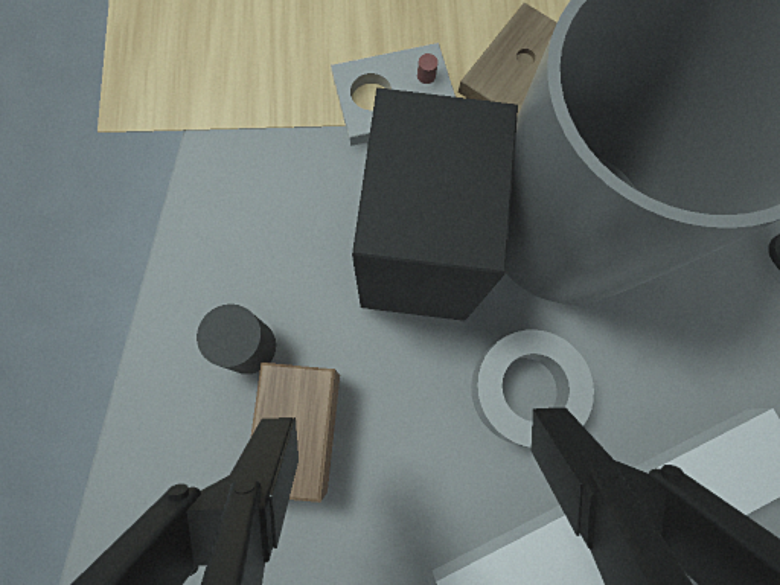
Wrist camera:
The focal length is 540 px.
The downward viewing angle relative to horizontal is 77 deg.
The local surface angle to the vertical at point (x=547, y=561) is 90 deg.
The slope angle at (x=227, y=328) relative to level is 0 deg.
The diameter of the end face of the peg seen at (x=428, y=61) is 0.4 inches.
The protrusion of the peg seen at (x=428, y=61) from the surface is 0.5 inches.
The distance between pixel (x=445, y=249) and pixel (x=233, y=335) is 4.2 inches.
